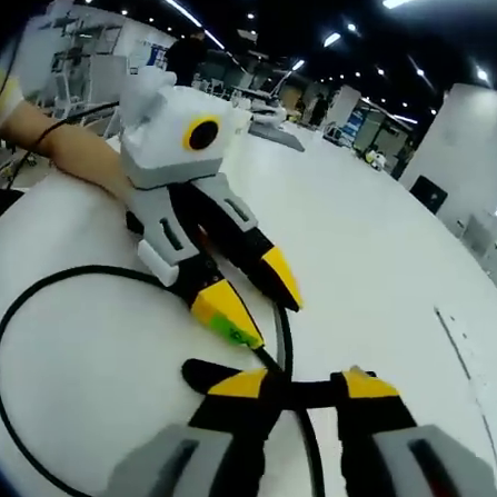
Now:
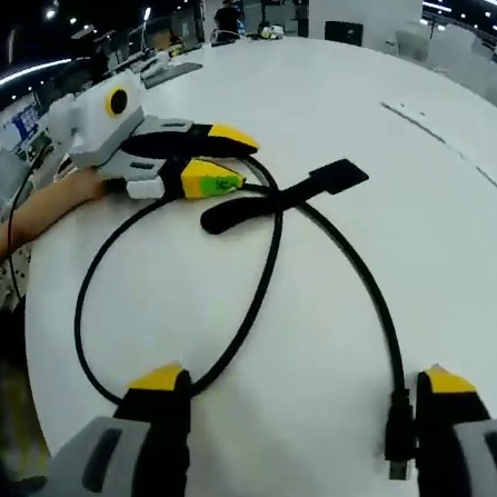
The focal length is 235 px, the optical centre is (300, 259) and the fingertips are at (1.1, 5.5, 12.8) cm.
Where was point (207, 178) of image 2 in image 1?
[223, 318]
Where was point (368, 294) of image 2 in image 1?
out of view
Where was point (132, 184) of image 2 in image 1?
[146, 246]
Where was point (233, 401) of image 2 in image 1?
out of view
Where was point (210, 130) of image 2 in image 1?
[267, 252]
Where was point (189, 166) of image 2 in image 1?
[215, 286]
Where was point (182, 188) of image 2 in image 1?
[194, 300]
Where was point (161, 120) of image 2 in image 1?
[229, 192]
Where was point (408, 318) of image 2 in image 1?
out of view
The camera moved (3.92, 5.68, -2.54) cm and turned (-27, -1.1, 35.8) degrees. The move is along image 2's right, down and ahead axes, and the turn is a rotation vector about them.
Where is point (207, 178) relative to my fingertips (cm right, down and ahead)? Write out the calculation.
In image 1: (223, 318)
Lens distortion: too large to triangulate
Depth by eye ≈ 16.2 cm
Right of the camera ≈ -7.2 cm
Down from the camera ≈ -6.3 cm
From the fingertips = (right, down, depth) - fingertips = (-7.2, -6.3, 16.2) - (1.1, 5.5, 12.8) = (-8.3, -11.8, 3.4) cm
If I closed now, would that point be between the fingertips? no
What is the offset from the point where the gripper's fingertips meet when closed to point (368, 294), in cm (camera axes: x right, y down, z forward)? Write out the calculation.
In image 1: out of view, so can't triangulate
Depth by eye ≈ 14.2 cm
Right of the camera ≈ 4.3 cm
Down from the camera ≈ 2.1 cm
From the fingertips = (right, down, depth) - fingertips = (4.3, 2.1, 14.2) - (1.1, 5.5, 12.8) = (3.2, -3.4, 1.4) cm
If I closed now, would that point be between the fingertips? no
